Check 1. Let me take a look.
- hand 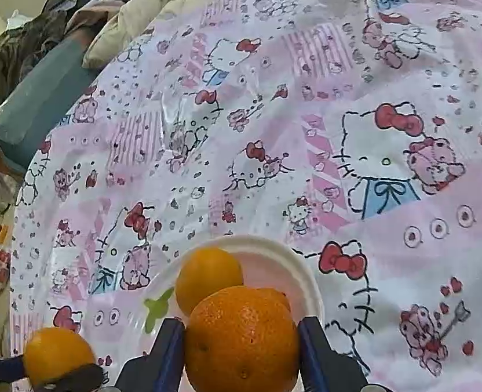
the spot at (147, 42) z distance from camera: 0.71 m
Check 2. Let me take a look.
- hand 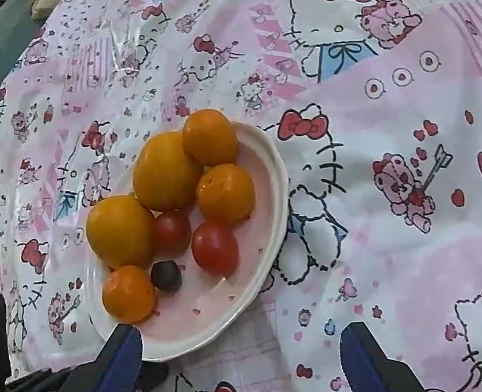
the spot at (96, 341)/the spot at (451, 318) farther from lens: The spot at (96, 341)
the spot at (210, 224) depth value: 0.24 m
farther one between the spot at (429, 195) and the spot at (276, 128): The spot at (276, 128)
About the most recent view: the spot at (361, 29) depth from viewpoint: 0.26 m
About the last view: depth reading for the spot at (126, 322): 0.25 m
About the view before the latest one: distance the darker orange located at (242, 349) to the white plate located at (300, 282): 0.18 m
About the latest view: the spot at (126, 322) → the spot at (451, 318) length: 0.22 m
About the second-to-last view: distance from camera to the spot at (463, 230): 0.23 m
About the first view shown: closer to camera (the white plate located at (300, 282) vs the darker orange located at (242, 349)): The darker orange
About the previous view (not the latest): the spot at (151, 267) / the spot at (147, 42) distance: 0.53 m
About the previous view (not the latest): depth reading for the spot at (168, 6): 0.82 m
